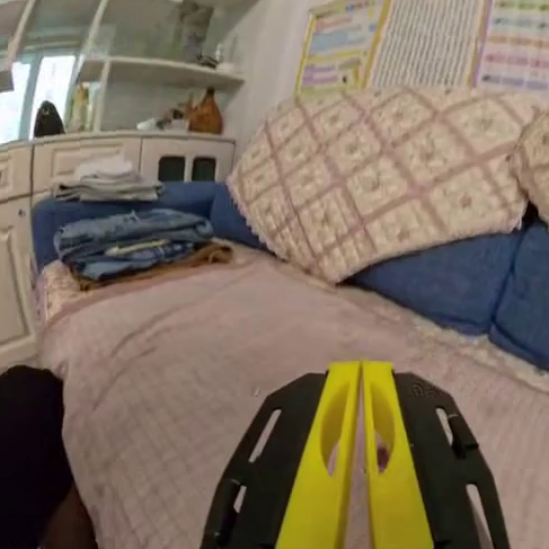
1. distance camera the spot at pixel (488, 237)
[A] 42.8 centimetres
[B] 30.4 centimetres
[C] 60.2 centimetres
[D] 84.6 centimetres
[C]
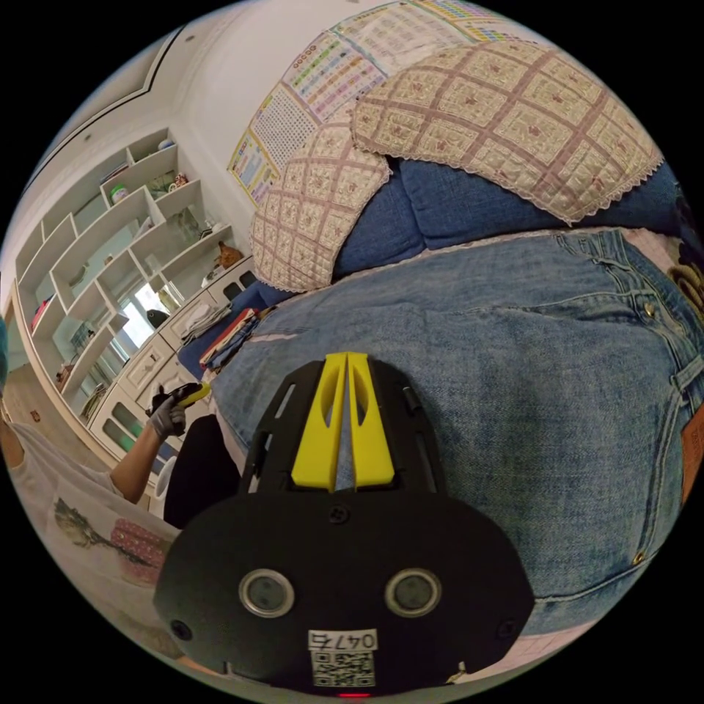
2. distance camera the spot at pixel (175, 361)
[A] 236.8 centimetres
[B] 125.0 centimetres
[B]
